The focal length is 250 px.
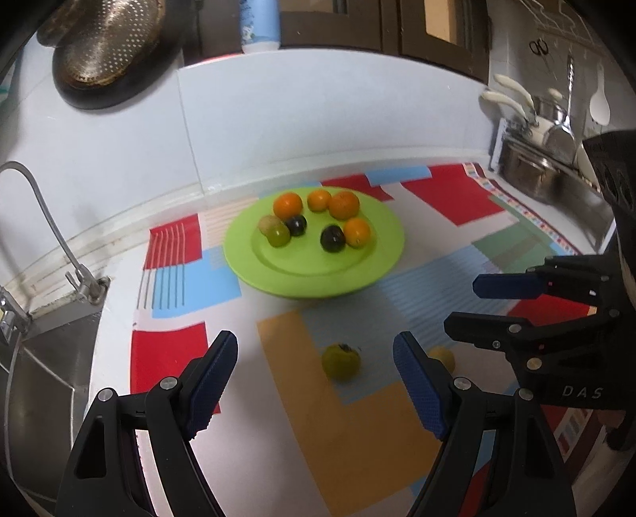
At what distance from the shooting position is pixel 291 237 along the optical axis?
0.980 ft

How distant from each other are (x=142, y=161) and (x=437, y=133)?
0.553 meters

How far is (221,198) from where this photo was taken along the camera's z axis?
1.136 feet

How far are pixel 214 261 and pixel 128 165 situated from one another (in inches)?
8.32

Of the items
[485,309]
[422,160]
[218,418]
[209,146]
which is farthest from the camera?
[422,160]

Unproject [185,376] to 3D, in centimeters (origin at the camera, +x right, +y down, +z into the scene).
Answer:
(-4.8, 4.0, 7.6)

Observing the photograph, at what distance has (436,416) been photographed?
2.39 inches

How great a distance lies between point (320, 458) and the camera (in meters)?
0.131

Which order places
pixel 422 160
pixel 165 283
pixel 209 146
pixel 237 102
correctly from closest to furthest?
pixel 165 283 → pixel 237 102 → pixel 209 146 → pixel 422 160

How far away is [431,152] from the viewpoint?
0.437 metres

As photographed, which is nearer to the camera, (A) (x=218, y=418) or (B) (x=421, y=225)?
(A) (x=218, y=418)

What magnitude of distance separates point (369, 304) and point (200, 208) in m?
0.287

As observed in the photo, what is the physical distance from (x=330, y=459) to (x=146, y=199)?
407 mm

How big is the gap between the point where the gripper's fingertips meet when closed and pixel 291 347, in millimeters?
78

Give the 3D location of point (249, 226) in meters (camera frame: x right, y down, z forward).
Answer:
(-0.085, -0.056, 0.306)

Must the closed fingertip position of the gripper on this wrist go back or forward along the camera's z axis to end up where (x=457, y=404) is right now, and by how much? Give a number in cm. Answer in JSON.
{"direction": "back", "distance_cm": 6.9}

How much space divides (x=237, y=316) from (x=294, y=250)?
0.103m

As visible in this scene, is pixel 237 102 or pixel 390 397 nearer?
pixel 390 397

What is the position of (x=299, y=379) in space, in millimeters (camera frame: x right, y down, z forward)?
(-12, 85, 178)

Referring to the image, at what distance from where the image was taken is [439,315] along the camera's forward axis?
21.1cm

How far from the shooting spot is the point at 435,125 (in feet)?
1.324

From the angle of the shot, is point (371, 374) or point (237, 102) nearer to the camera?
point (371, 374)

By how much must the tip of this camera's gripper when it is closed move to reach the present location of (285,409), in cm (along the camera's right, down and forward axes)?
(-2.2, 6.9, 2.9)

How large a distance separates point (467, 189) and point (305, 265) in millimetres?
383

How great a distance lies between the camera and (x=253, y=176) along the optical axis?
0.359 metres

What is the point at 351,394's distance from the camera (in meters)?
0.166

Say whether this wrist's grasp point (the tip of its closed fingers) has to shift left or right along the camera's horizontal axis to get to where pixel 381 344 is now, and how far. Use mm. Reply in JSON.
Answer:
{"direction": "right", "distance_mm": 57}
